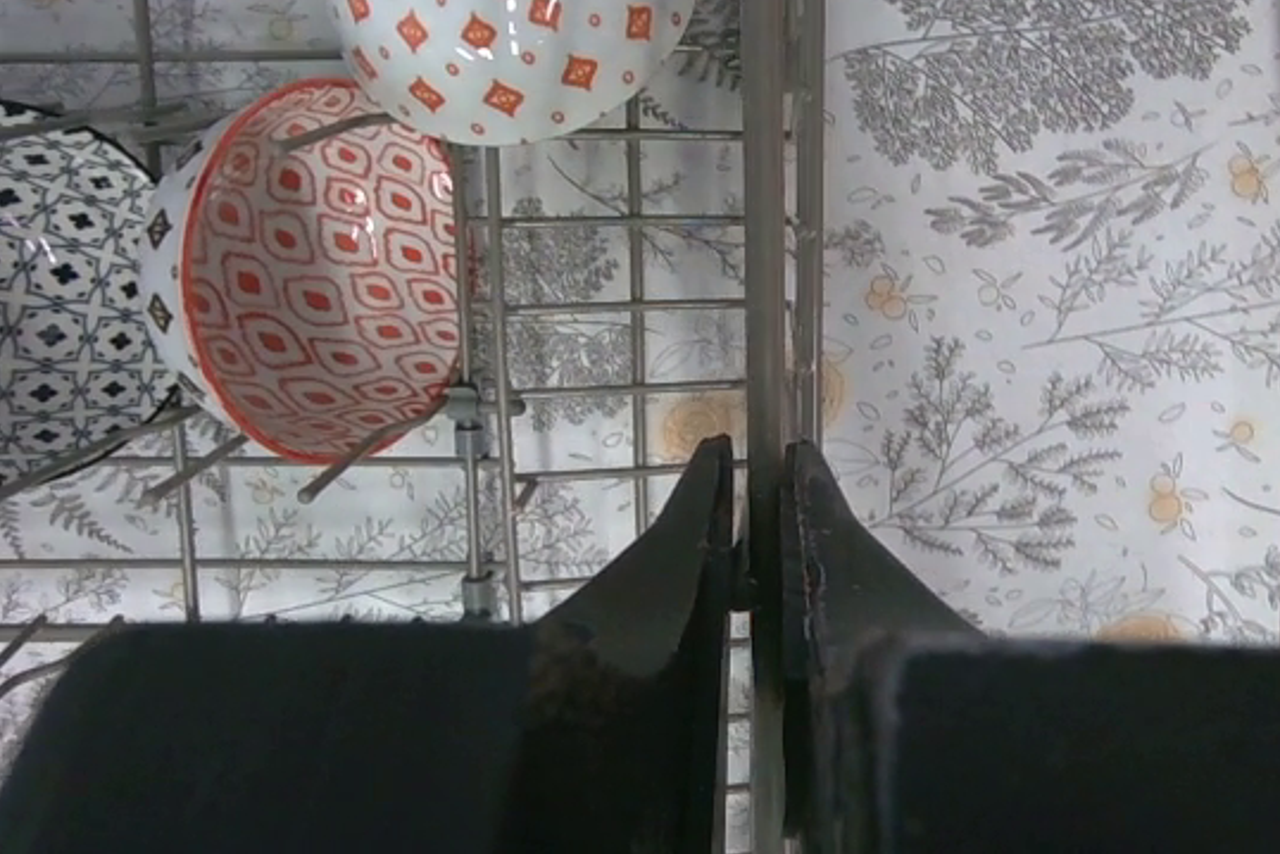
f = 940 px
The span of the red-patterned bowl @ (296, 272) from edge to edge is 10 centimeters.
In camera coordinates, the red-patterned bowl @ (296, 272) has a depth of 30 centimeters.
